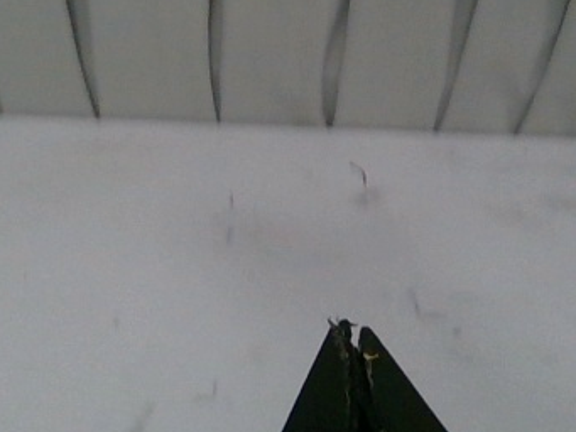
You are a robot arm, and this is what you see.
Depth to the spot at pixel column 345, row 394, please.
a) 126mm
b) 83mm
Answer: b
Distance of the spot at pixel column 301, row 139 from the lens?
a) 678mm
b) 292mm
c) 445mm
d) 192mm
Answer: a
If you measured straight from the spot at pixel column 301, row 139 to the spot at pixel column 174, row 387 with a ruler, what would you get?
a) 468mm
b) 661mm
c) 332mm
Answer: c
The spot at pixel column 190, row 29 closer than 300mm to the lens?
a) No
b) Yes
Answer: a
